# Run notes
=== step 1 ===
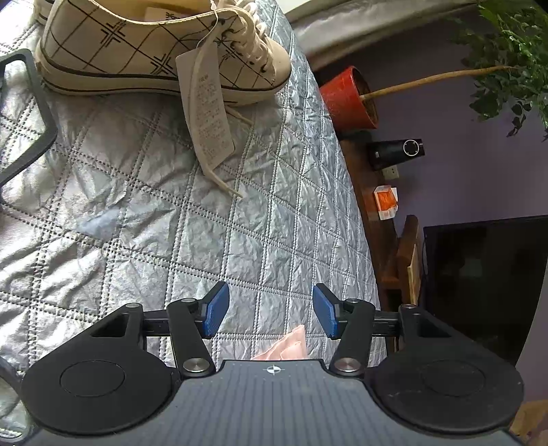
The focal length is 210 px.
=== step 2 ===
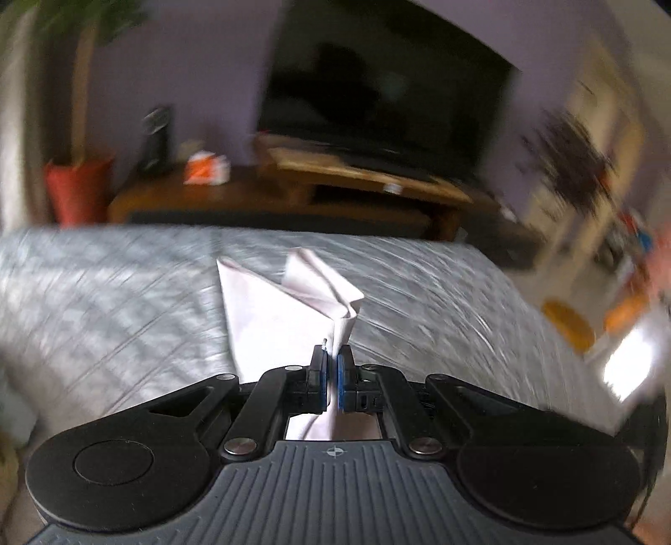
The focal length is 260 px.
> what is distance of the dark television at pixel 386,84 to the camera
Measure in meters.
Approximately 0.788 m.
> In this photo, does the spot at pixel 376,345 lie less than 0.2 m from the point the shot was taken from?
no
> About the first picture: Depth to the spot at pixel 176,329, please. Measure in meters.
Looks like 0.076 m.
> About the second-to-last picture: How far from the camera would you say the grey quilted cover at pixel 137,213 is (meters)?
0.148 m or so.
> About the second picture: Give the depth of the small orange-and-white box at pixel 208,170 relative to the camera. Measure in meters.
It's roughly 0.820 m from the lens.
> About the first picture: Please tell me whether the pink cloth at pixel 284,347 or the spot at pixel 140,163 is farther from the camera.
My answer is the pink cloth at pixel 284,347.
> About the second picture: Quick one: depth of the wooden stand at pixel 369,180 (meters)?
That's 0.836 m.
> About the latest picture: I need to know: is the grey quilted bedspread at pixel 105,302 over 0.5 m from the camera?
no
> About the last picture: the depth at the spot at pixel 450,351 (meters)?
The spot at pixel 450,351 sits about 0.377 m away.
